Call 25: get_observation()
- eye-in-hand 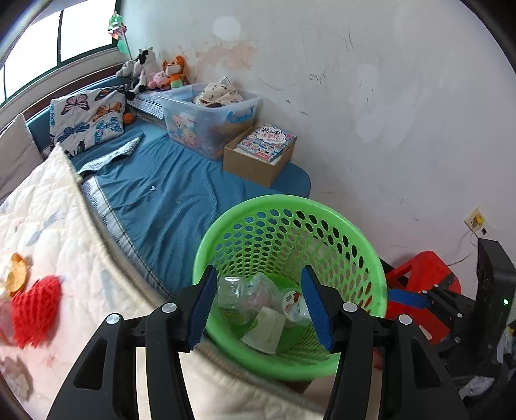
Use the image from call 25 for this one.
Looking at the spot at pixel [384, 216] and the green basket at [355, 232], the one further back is the spot at pixel [384, 216].
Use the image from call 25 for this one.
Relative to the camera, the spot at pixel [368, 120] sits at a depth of 58.0 cm.
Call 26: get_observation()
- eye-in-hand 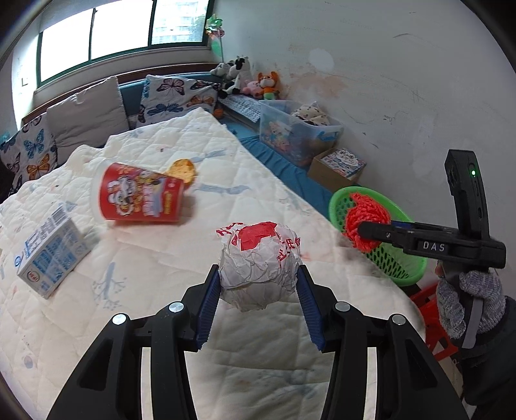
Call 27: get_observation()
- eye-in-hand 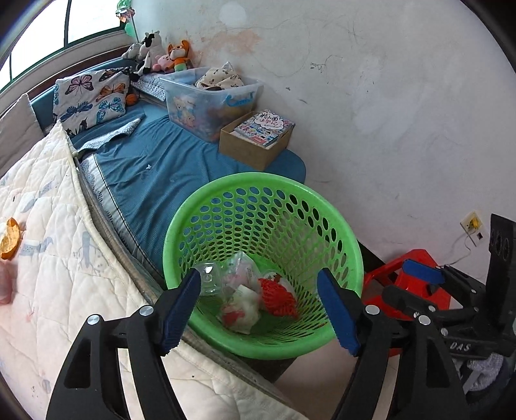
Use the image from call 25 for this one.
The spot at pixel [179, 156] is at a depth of 80.2 cm.
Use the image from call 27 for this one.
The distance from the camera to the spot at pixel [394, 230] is 74.2 cm.
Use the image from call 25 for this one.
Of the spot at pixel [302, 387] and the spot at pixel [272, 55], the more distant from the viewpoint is the spot at pixel [272, 55].
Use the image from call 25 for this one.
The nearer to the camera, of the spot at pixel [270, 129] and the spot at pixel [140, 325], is the spot at pixel [140, 325].
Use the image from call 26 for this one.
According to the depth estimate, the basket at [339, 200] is 40.8 cm from the camera.
